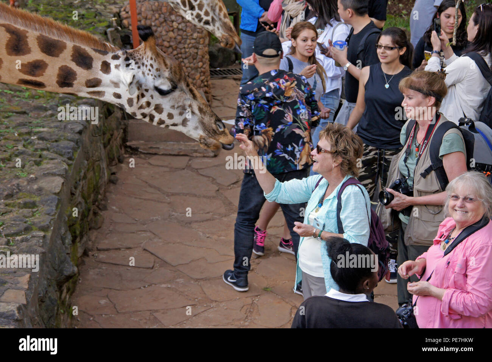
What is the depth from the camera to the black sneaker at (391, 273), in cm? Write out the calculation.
Edge pixels: (391, 258), (391, 283)
Actual span across the line of sight ≈ 25.0 cm
Apparent span = 283 - 258 = 25 px
Focal length ≈ 540 px
Depth = focal length · actual span / apparent span = 540 · 25.0 / 25 = 540.0 cm
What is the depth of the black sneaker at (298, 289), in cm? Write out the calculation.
Edge pixels: (300, 281), (302, 296)
Actual span across the line of sight ≈ 14.9 cm
Apparent span = √((302 - 300)² + (296 - 281)²) = 15 px
Depth = focal length · actual span / apparent span = 540 · 14.9 / 15 = 536.4 cm
